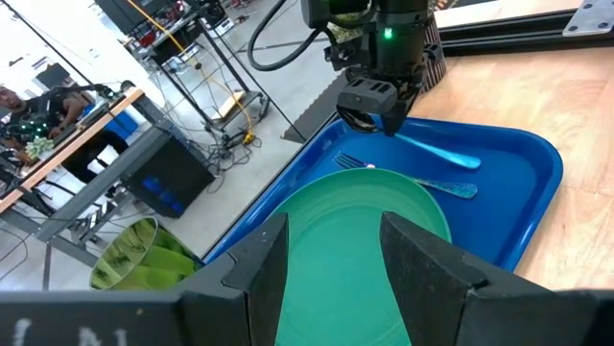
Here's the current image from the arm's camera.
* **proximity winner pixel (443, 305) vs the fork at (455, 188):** pixel (443, 305)
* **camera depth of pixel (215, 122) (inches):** 110.3
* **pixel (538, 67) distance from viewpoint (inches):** 17.1
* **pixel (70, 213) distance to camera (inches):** 86.7
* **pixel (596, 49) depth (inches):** 15.9
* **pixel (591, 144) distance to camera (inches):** 12.7
